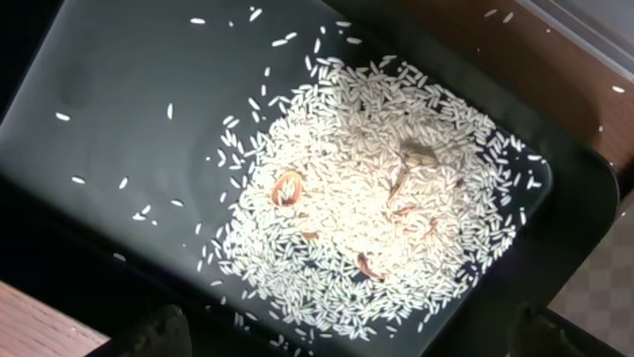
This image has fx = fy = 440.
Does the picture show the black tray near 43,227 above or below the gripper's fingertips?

above

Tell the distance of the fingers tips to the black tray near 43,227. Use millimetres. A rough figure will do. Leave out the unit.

195

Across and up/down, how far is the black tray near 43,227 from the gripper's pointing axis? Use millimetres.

left by 152; down by 49

